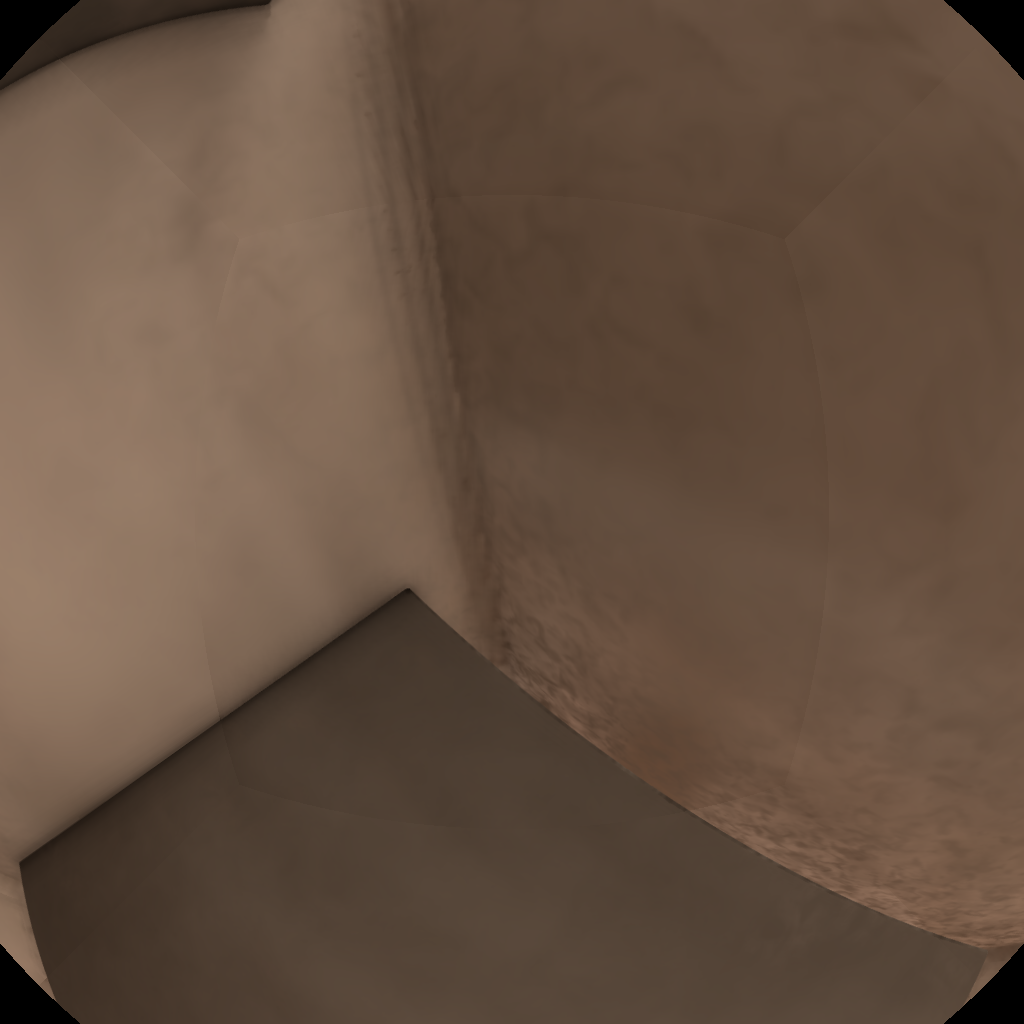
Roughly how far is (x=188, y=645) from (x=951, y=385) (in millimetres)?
435

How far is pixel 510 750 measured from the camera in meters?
0.241

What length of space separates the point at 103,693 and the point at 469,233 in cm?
40.8

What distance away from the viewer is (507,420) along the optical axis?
264 millimetres

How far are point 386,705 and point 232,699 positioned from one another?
144mm

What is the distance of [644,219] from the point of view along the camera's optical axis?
12.7cm

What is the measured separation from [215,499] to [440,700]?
0.211 m

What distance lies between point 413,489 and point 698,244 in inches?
10.64

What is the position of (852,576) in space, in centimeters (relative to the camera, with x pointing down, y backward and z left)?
(2.9, -13.4, -15.3)

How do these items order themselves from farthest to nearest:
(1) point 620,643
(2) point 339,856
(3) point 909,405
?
(1) point 620,643 → (2) point 339,856 → (3) point 909,405

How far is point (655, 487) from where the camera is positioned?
20.2cm

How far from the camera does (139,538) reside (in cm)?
17.4

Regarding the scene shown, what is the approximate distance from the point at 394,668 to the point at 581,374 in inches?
10.09

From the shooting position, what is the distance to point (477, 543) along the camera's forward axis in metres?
0.390

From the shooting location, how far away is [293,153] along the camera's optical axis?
144 millimetres

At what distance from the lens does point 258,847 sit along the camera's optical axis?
174 millimetres

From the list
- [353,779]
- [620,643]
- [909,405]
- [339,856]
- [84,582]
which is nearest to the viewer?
[909,405]

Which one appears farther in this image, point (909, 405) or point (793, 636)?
point (793, 636)

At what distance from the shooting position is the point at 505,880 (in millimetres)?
170

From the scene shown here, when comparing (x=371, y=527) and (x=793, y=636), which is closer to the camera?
(x=793, y=636)

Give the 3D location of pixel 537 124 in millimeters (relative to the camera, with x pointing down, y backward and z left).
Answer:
(-179, -125, -12)

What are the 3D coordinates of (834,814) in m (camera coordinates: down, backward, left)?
(0.255, -0.192, -0.272)

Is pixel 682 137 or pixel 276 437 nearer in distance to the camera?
pixel 682 137
